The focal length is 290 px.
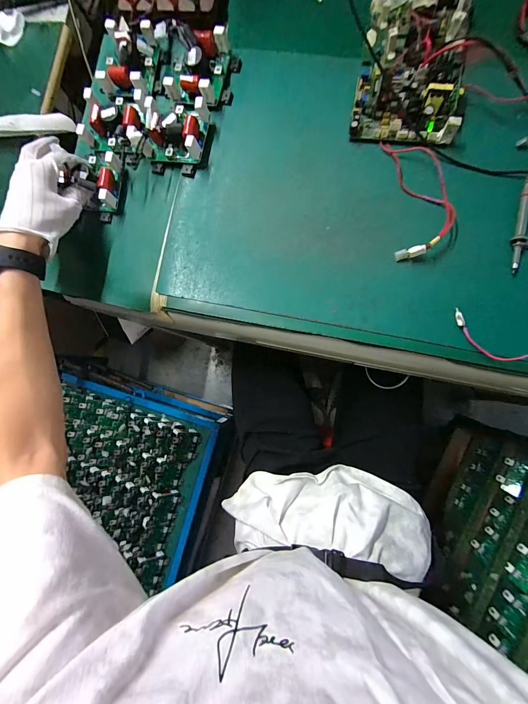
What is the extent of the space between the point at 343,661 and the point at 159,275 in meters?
0.439

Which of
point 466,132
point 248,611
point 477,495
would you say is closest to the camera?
point 248,611

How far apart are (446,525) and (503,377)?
0.712m

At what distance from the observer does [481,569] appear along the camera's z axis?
0.692 metres

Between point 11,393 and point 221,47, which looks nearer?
point 11,393

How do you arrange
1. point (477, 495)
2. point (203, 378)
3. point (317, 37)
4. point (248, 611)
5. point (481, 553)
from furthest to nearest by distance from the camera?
point (203, 378) > point (477, 495) > point (481, 553) > point (317, 37) > point (248, 611)

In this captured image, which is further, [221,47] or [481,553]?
[481,553]

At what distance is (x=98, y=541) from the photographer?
0.265 metres

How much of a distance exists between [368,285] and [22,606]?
426 mm

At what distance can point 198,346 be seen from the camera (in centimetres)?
124.1

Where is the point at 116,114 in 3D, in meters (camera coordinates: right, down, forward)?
(-0.203, -0.328, 0.400)

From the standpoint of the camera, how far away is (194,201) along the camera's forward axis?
0.401 meters

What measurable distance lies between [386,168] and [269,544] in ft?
1.866

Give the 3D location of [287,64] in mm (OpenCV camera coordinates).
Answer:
(33, -405, 408)

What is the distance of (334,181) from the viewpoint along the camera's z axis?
0.380 metres

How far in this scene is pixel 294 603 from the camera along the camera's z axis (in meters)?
0.266

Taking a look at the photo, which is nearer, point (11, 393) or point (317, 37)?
point (11, 393)

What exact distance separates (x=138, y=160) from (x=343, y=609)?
1.951 ft

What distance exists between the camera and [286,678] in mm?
205

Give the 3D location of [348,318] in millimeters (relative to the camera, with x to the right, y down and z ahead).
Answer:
(107, -43, 367)

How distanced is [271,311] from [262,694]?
338 mm

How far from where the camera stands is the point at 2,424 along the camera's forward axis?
0.288 meters

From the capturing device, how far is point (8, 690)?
163mm
